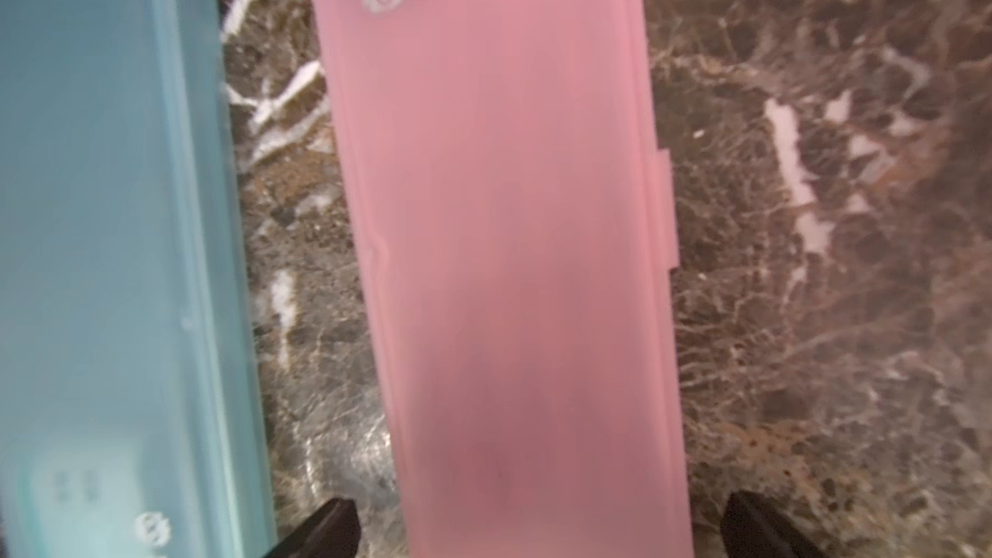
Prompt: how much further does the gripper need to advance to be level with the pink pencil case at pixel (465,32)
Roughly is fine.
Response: Roughly 5 cm ahead of the tips.

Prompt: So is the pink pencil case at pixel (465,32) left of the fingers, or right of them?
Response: For the pink pencil case at pixel (465,32), it's left.

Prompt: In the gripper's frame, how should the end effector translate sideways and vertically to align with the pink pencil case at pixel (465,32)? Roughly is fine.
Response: The sideways and vertical offset from the gripper's axis to the pink pencil case at pixel (465,32) is 2 cm left and 10 cm up.

